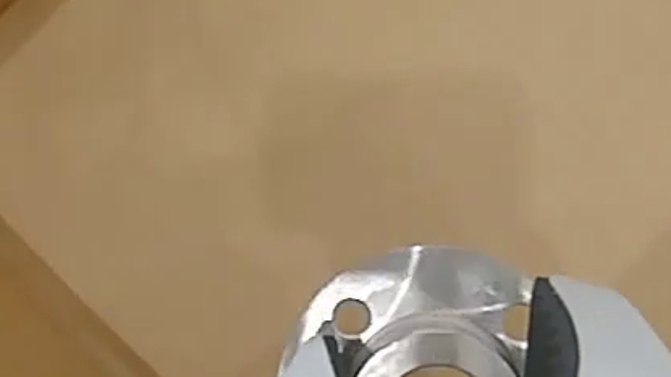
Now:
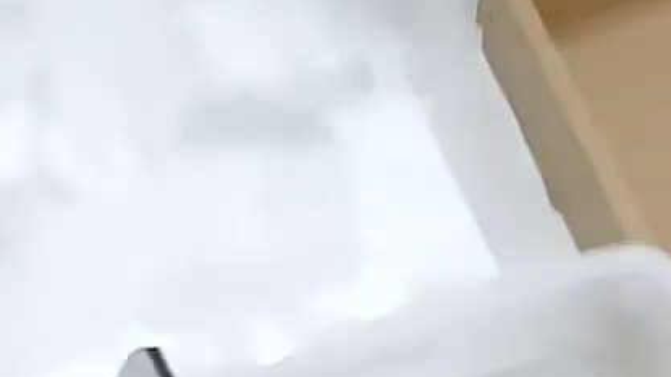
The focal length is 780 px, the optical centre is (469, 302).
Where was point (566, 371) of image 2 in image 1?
out of view
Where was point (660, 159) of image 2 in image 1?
[185, 230]
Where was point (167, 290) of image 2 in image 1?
out of view
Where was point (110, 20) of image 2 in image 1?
out of view
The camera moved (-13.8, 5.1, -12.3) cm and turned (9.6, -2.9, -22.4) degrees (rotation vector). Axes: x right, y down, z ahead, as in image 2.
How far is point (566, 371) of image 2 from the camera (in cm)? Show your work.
Same point in image 1: out of view, so can't triangulate
Depth by eye ≈ 31.6 cm
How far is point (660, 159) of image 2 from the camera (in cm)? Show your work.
Same point in image 1: (185, 230)
Lens distortion: small
Without the rotation = (185, 230) rotated by (-9.6, 2.9, 22.4) degrees = (254, 265)
Disparity in x = 254 - 660 = -406 px
Pixels from centre = 254 - 469 = -215 px
Depth = (focal length * move right - pixels from centre * move ahead) / disparity = (780 * (-13.8) - (-215) * (-12.3)) / (-406) = (-10764 - 2644.5) / (-406) = -13408.5 / (-406) = 33.0 cm
